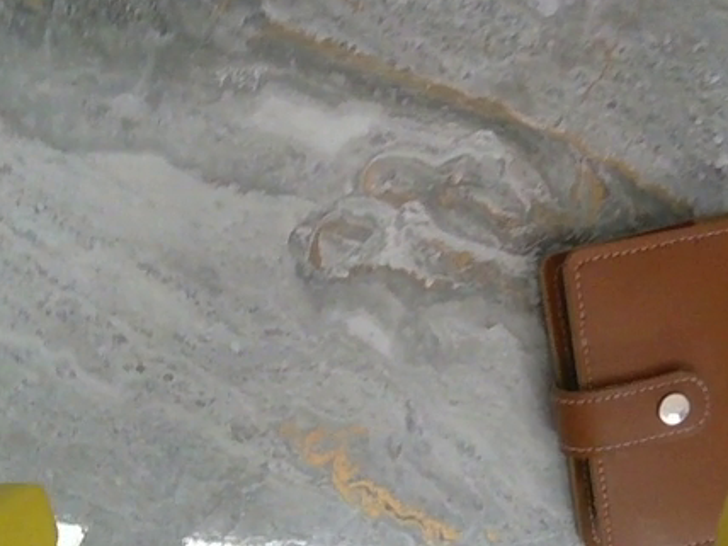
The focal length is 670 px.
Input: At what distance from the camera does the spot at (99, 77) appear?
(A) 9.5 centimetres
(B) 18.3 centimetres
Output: B
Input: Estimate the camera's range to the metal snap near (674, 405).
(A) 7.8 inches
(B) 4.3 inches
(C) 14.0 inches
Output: A
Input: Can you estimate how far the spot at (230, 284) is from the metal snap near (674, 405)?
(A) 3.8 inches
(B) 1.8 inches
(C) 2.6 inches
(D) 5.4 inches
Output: D
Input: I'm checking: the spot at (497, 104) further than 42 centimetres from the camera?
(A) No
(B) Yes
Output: A
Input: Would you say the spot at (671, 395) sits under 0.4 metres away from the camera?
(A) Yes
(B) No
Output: A
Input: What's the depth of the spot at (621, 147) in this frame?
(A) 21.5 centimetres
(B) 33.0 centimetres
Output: A
